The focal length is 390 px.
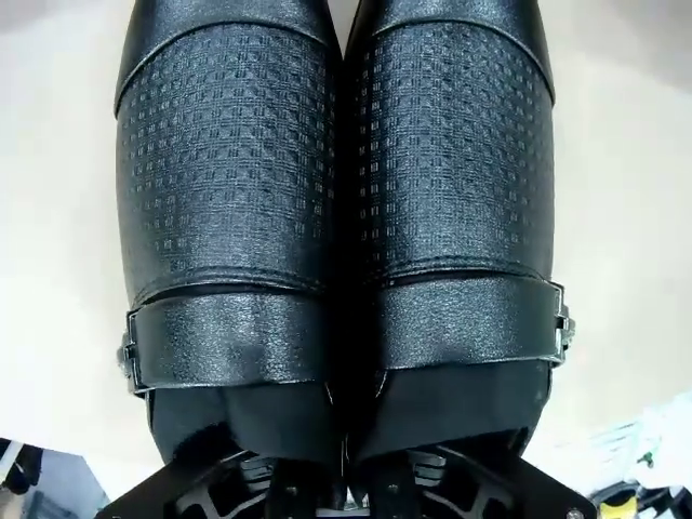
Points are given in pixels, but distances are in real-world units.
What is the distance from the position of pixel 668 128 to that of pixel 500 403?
0.204m

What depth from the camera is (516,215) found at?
104 mm

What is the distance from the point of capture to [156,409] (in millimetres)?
100

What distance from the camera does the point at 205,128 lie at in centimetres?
9.7

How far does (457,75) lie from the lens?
0.329 feet

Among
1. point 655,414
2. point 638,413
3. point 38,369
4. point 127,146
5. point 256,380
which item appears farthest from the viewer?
point 655,414

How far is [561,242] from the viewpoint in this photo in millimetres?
185

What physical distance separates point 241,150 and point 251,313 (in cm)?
4.2

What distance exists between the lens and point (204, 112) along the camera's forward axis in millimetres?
97

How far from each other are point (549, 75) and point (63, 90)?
20.2cm

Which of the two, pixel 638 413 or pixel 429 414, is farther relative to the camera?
pixel 638 413

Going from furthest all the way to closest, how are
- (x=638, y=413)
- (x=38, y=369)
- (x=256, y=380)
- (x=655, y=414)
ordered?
(x=655, y=414) → (x=638, y=413) → (x=38, y=369) → (x=256, y=380)

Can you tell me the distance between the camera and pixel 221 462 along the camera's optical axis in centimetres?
8.6

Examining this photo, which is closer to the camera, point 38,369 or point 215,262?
point 215,262

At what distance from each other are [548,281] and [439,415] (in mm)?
52

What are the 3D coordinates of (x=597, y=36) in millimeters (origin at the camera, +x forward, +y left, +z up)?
(142, -126, 115)

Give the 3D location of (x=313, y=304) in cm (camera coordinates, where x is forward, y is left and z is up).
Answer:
(9.6, 0.8, -1.0)

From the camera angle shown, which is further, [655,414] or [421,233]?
[655,414]

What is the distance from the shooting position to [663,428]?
1.485 feet

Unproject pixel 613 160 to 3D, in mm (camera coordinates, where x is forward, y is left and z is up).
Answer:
(169, -142, 56)

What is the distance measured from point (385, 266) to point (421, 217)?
0.63 inches

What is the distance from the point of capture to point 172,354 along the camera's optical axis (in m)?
0.090

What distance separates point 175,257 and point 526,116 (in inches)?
4.37
